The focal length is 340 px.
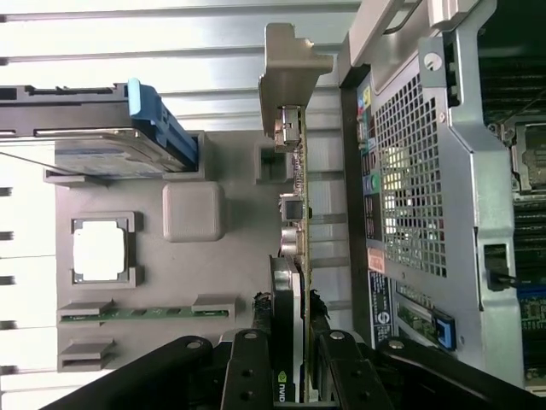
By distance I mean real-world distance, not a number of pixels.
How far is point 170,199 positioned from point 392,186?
153 millimetres

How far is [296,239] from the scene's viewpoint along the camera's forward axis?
149 millimetres

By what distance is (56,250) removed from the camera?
29.6 centimetres

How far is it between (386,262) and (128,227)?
21.4 centimetres

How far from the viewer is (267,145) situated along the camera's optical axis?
10.55 inches

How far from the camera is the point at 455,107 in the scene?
159mm

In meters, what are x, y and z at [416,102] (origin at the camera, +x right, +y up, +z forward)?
(0.084, 0.062, 0.194)

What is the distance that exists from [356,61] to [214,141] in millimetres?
137

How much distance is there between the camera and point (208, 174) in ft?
0.93

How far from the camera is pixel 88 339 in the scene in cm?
29.4

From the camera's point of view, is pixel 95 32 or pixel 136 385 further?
pixel 95 32

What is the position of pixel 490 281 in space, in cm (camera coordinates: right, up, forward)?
(9.4, -3.1, 14.2)

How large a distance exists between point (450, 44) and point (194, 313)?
0.831 feet

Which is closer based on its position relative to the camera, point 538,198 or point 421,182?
point 421,182

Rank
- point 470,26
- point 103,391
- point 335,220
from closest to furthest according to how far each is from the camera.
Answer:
point 103,391
point 470,26
point 335,220

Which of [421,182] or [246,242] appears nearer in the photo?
[421,182]

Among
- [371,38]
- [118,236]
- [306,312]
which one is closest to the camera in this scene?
[306,312]

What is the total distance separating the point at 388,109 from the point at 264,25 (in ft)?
0.52

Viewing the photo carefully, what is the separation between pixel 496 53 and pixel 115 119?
321 millimetres

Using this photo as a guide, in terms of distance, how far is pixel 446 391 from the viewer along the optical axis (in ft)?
0.28

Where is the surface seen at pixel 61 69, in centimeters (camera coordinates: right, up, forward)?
(-19.7, 13.0, 31.0)

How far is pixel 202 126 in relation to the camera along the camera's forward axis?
0.31 m

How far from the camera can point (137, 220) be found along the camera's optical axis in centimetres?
29.8
